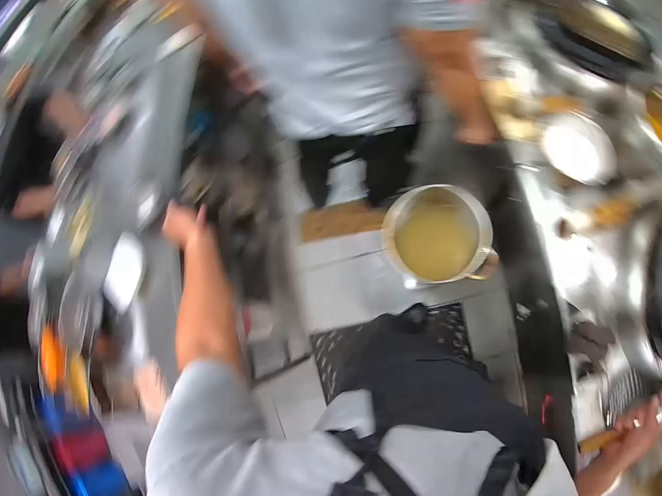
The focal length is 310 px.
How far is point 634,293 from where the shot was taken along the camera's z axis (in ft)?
1.334

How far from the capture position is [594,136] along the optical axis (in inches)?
17.59

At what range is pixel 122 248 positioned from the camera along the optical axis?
0.683 m

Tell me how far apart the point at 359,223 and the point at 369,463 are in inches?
53.59

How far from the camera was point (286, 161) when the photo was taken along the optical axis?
1.453 m

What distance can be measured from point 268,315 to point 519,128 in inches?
43.90

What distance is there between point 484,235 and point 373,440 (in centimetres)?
66.2

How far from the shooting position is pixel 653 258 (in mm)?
382

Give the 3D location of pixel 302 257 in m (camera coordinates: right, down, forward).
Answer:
(-0.138, 0.045, 1.456)

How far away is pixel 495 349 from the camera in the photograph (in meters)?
1.155

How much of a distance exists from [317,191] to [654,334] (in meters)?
1.356

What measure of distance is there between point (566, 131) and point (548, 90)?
284 millimetres

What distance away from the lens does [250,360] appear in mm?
975

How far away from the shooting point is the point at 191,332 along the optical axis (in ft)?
1.243

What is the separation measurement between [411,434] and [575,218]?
0.581 meters

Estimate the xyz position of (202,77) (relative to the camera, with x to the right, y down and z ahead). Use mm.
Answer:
(-587, -712, 1082)

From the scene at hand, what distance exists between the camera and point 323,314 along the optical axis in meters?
1.440

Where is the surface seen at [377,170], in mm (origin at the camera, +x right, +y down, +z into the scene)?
(196, -337, 1289)
